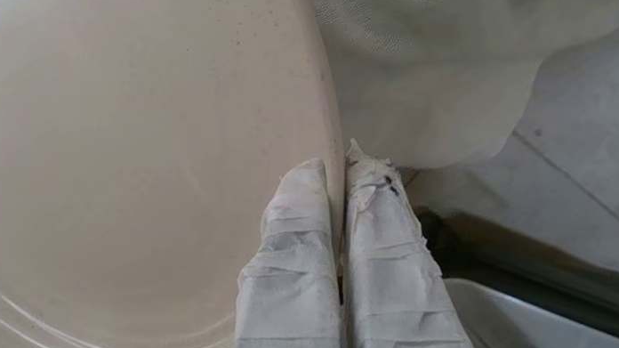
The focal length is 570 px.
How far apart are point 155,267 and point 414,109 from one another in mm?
138

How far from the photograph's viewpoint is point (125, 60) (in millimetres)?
168

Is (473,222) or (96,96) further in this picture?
(473,222)

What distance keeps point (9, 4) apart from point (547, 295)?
0.399 meters

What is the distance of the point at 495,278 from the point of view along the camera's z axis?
0.440 meters

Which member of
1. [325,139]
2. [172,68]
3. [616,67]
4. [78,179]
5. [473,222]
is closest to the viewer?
[325,139]

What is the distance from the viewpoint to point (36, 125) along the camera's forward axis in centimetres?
18.6

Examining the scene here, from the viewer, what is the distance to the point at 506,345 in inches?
17.24

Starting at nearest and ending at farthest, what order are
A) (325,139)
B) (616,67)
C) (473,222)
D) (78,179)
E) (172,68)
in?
(325,139)
(172,68)
(78,179)
(616,67)
(473,222)

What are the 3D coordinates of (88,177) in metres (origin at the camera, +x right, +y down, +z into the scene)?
(-0.073, 0.001, 0.187)

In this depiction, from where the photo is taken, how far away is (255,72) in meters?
0.153

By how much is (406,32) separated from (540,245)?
1.751 feet

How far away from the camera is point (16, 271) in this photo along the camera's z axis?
0.207m

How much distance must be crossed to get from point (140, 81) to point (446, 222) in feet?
1.908

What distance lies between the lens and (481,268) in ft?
1.463

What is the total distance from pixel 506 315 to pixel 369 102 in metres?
0.266

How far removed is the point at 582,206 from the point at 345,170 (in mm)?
568

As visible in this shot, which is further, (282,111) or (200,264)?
(200,264)

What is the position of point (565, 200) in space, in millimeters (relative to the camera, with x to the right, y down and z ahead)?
(278, 30, 632)

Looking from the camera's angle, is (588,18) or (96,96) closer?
(96,96)

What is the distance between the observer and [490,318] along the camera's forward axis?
1.432 feet

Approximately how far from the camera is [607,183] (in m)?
0.608

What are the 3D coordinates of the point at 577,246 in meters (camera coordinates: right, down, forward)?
(0.296, 0.081, 0.639)
